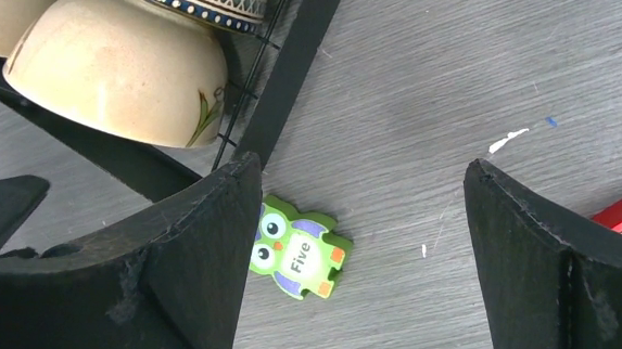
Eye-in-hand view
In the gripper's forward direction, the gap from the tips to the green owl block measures 4.5 cm.
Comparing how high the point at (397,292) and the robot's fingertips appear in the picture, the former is lower.
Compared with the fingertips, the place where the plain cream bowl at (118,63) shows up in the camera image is higher.
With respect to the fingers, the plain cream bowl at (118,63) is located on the left.
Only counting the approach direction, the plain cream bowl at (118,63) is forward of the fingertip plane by 8.1 cm.
